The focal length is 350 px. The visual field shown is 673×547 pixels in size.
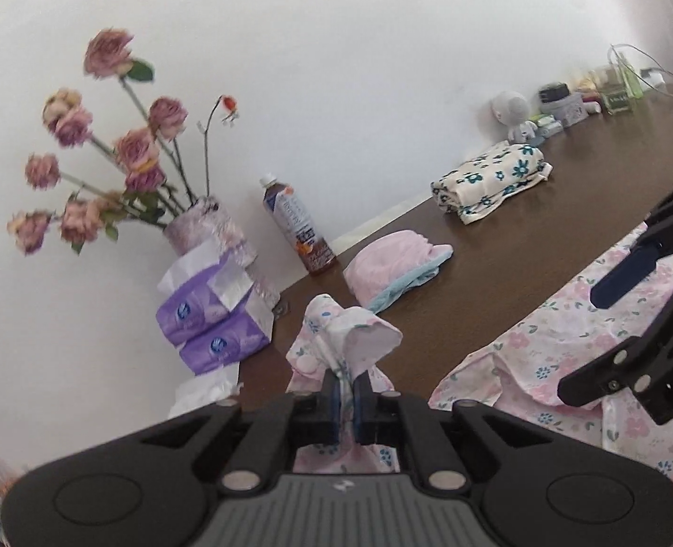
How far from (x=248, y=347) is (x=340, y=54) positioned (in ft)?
1.926

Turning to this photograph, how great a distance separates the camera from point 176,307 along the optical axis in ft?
1.566

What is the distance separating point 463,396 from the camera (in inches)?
8.31

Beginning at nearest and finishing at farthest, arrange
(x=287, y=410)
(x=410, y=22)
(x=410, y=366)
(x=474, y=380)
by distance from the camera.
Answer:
(x=287, y=410)
(x=474, y=380)
(x=410, y=366)
(x=410, y=22)

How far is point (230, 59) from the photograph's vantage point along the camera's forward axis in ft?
1.954

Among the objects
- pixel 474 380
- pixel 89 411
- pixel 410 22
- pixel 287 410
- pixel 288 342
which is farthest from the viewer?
pixel 89 411

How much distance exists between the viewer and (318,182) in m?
0.693

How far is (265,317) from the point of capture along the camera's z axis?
21.43 inches

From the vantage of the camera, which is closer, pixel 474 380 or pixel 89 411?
pixel 474 380

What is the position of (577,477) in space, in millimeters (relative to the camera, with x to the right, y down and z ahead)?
(45, 38, 46)

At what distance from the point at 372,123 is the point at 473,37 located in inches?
13.38

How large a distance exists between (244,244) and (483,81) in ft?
2.064

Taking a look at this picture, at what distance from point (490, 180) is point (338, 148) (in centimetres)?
32.6

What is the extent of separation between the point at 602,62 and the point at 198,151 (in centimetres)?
110.4

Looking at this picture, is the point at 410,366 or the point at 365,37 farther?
the point at 365,37

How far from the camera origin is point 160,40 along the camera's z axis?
55.6 cm

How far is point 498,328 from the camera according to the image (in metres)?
0.268

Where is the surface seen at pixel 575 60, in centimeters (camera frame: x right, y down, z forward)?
(63.3, -59.1, 64.9)

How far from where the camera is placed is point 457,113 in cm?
67.9

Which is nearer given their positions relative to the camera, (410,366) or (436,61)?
(410,366)

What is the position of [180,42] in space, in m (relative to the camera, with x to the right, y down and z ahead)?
(-0.328, -0.490, 0.567)

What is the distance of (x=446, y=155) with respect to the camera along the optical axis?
70.4cm

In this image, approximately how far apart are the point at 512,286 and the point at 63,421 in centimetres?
122.8
